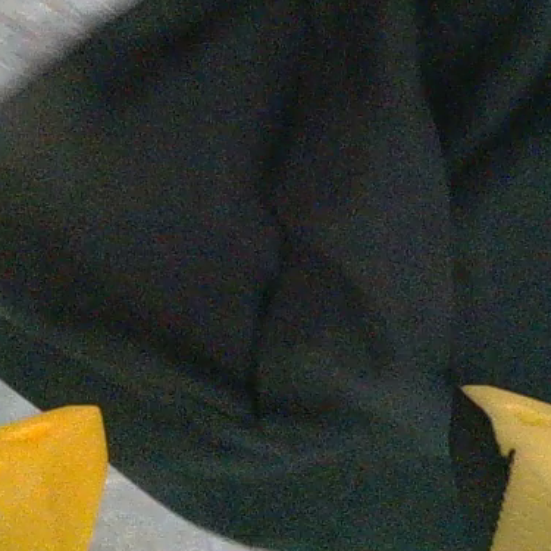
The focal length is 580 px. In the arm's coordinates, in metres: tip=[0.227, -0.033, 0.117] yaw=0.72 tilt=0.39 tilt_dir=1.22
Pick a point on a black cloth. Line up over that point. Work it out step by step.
Black cloth: at (400, 162)
Spot straight below the gripper: (166, 228)
Gap right in the image ≈ 0.071 m
Gap up in the image ≈ 0.022 m
Image right, in the arm's axes = (cos(yaw), sin(yaw)) = (cos(0.72), sin(0.72)) = (0.752, 0.659)
Image up, in the arm's axes = (-sin(yaw), cos(yaw)) = (-0.659, 0.752)
Move = gap right × image right + gap up × image up = 0.071 × (0.752, 0.659) + 0.022 × (-0.659, 0.752) = (0.039, 0.063) m
Target = tip + move = (0.227, -0.033) + (0.039, 0.063) = (0.266, 0.030) m
Length of the move = √(0.039² + 0.063²) = 0.074 m
Lined up before the move (within 0.02 m)? 0.074 ≥ 0.02, so no
